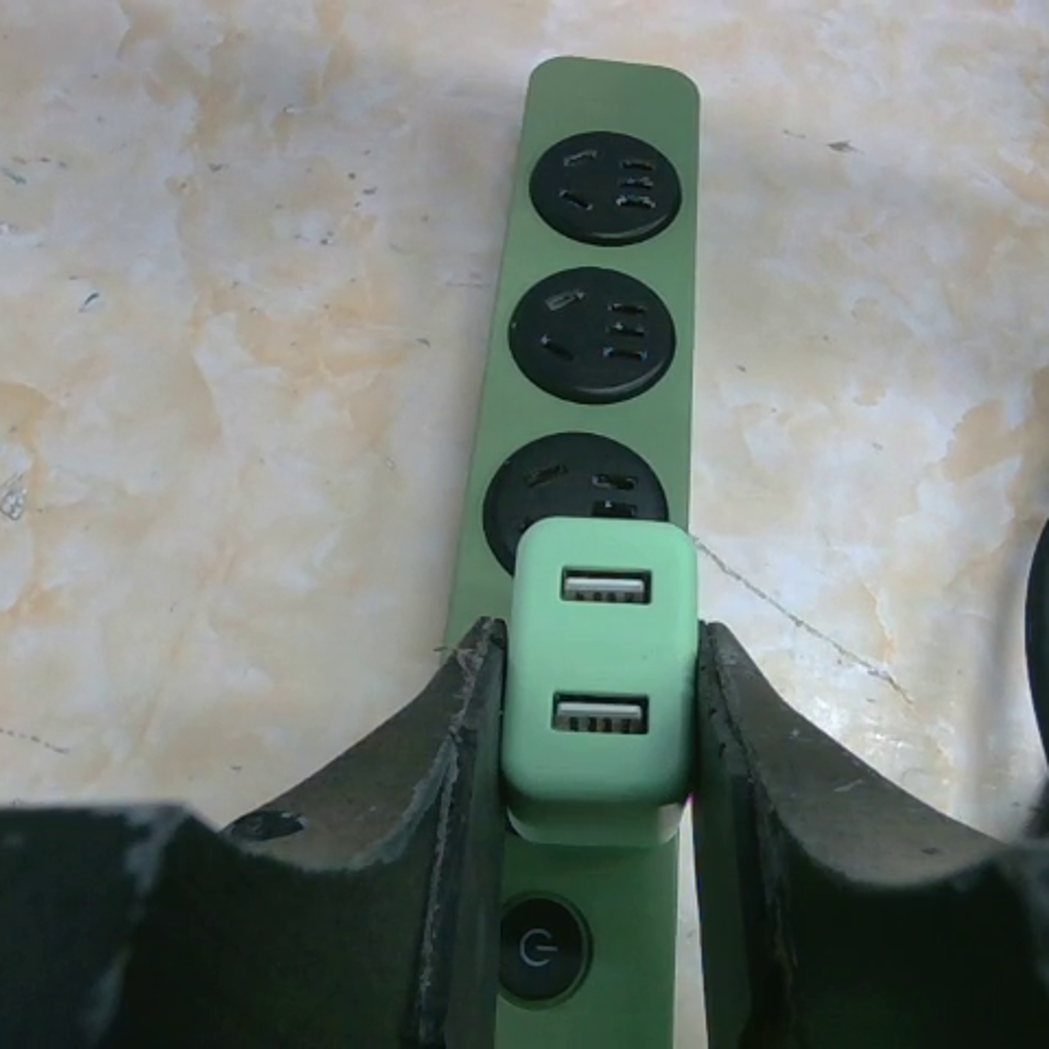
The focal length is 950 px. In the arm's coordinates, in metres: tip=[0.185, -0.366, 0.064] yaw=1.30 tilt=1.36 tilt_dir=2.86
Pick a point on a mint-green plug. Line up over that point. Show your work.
Mint-green plug: at (602, 680)
Going straight down, the gripper lands at: (603, 646)
Gap right in the image ≈ -0.001 m
Gap up in the image ≈ -0.014 m
Image right, in the arm's axes = (cos(yaw), sin(yaw)) = (cos(1.30), sin(1.30)) = (0.267, 0.964)
Image up, in the arm's axes = (-sin(yaw), cos(yaw)) = (-0.964, 0.267)
Move = gap right * image right + gap up * image up = -0.001 * (0.267, 0.964) + (-0.014) * (-0.964, 0.267) = (0.013, -0.005) m
Target = tip + move = (0.185, -0.366) + (0.013, -0.005) = (0.198, -0.371) m
Distance to move = sqrt(0.013^2 + (-0.005)^2) = 0.014 m
Already lined up (within 0.02 m)? 0.014 < 0.02, so yes
